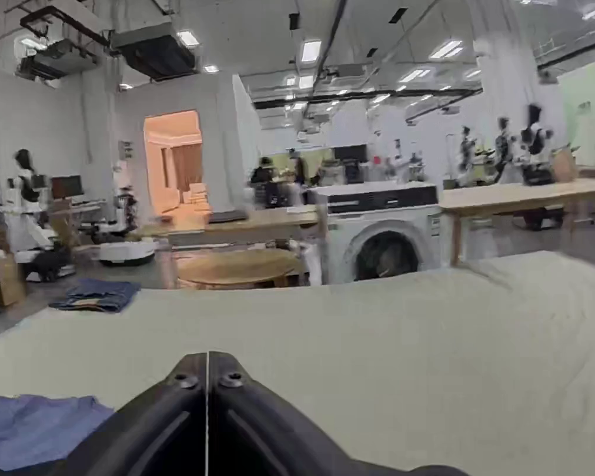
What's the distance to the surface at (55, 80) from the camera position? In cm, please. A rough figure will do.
478 cm
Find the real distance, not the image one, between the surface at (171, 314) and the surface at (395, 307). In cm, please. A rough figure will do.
66 cm
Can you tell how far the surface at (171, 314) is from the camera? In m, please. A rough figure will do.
0.95 m
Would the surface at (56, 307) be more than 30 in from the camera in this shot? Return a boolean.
True
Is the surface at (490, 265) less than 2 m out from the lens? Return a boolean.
True
